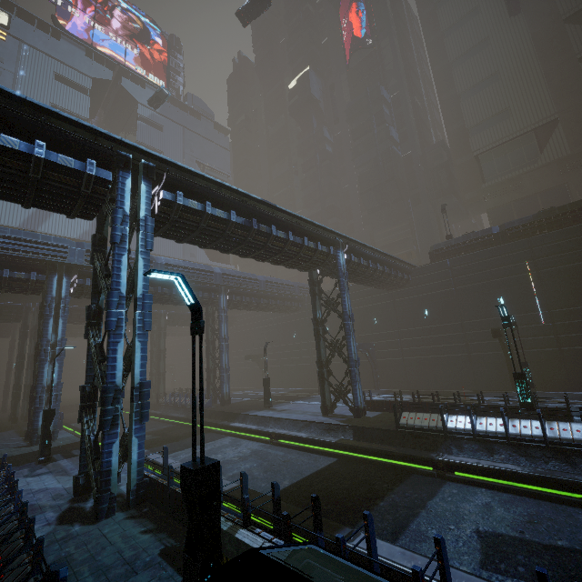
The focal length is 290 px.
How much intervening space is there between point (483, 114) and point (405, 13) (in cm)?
4570

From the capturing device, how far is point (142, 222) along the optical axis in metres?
10.8

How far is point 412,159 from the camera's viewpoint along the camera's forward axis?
4712 centimetres

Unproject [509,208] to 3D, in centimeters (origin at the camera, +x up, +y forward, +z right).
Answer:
(1058, 3741, 2811)

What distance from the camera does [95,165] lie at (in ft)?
32.8

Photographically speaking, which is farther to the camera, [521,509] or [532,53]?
[532,53]

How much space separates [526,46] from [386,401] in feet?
163

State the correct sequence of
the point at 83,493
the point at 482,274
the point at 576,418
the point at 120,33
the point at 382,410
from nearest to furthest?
1. the point at 83,493
2. the point at 576,418
3. the point at 382,410
4. the point at 482,274
5. the point at 120,33

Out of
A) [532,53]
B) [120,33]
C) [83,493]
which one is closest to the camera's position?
[83,493]

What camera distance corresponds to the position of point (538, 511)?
8.83m

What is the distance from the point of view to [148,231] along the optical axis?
10930 millimetres

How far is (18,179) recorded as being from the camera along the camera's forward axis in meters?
9.10

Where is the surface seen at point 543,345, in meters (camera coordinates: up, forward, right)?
(-4.14, 22.28, 19.32)

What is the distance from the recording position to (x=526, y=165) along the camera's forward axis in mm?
37094

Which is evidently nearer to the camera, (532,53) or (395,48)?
(532,53)

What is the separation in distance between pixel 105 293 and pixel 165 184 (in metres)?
4.97

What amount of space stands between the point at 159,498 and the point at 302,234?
46.3 ft

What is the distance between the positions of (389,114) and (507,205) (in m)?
25.8

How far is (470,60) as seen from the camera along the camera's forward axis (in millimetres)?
42469

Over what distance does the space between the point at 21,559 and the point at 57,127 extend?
1133 cm

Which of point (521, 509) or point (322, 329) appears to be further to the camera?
point (322, 329)

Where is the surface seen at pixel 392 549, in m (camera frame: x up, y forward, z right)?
(-5.87, 6.60, 2.30)

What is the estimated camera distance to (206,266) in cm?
2989
